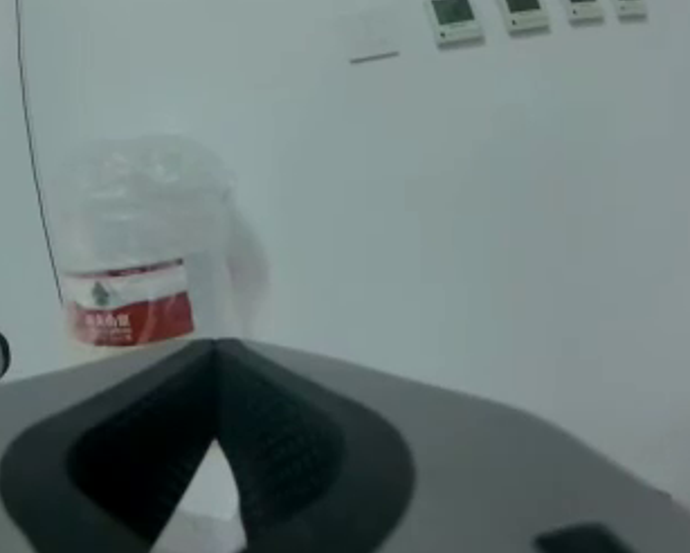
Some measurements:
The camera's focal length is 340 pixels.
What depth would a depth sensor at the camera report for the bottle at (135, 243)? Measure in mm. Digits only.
339

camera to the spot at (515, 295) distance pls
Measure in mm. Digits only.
617

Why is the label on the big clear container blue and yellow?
The label is actually red and white, not blue and yellow.

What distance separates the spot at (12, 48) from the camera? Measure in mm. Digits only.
433

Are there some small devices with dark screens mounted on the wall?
Yes, a row of them is mounted along the top of the view.

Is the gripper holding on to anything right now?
No, nothing can be seen held between its fingers.

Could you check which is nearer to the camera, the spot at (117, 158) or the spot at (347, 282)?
spot at (117, 158)

